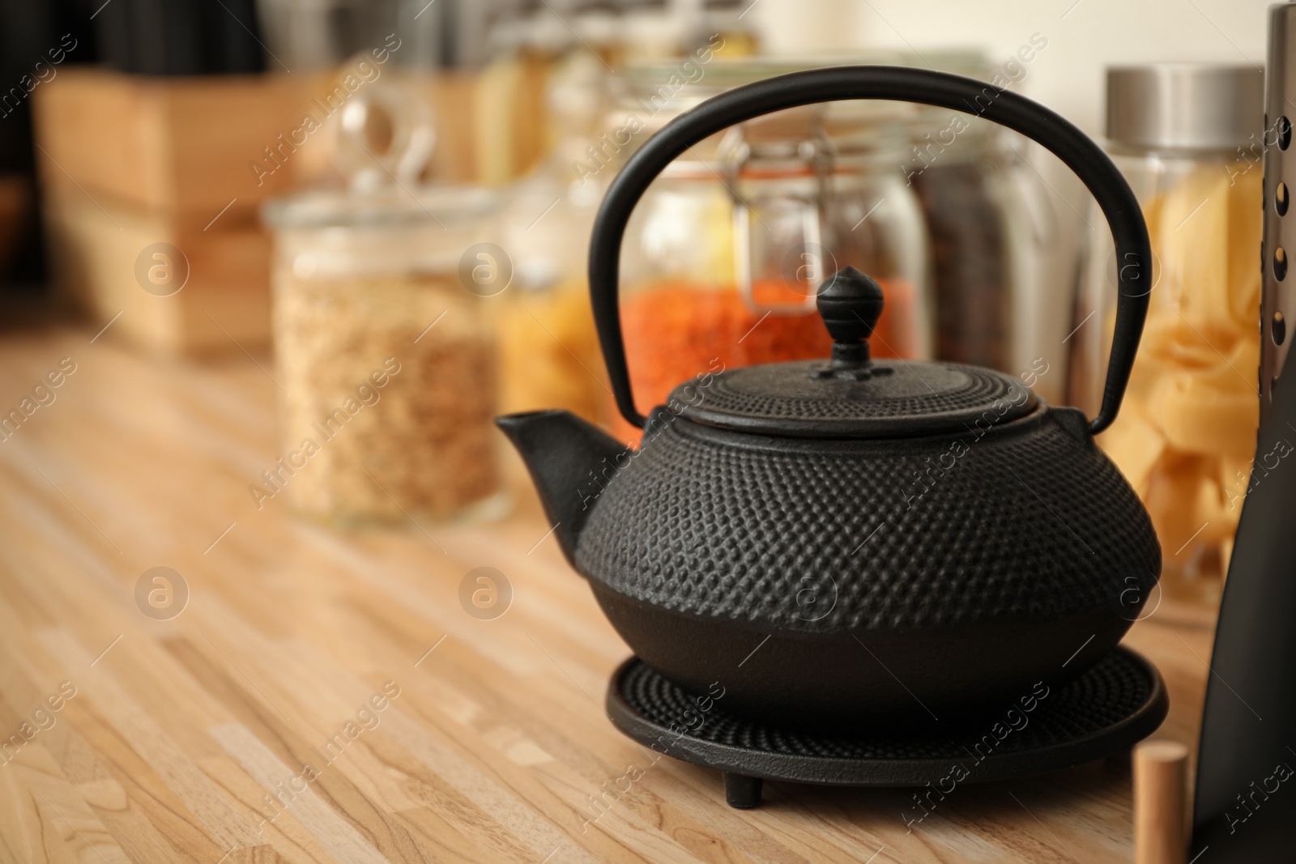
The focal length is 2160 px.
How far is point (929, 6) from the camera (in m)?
0.975
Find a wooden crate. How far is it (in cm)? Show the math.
Location: (189, 190)
Edge pixels: (49, 233), (473, 105)
Size in the image = √((473 − 49)² + (233 − 105)²) = 443 px
True size ≈ 26.3 cm
Depth = focal length × true size ÷ size in the image = 2160 × 26.3 ÷ 443 = 128.2 cm
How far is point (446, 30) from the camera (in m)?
1.438
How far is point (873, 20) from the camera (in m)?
1.009
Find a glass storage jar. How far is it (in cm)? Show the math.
Location: (1187, 308)
Edge pixels: (1183, 64), (1183, 596)
Size in the image = 596 − 64 = 532 px
True size ≈ 17.7 cm
Depth = focal length × true size ÷ size in the image = 2160 × 17.7 ÷ 532 = 71.9 cm
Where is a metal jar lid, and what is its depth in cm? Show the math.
Location: (1185, 105)
Edge pixels: (1107, 106), (1264, 104)
Size in the image = √((1264 − 1107)² + (106 − 104)²) = 157 px
True size ≈ 5.1 cm
Depth = focal length × true size ÷ size in the image = 2160 × 5.1 ÷ 157 = 70.2 cm
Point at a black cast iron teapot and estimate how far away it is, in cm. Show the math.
Location: (855, 481)
Edge pixels: (535, 475), (1136, 496)
Size in the image = √((1136 − 535)² + (496 − 475)²) = 601 px
True size ≈ 16.0 cm
Depth = focal length × true size ÷ size in the image = 2160 × 16.0 ÷ 601 = 57.5 cm
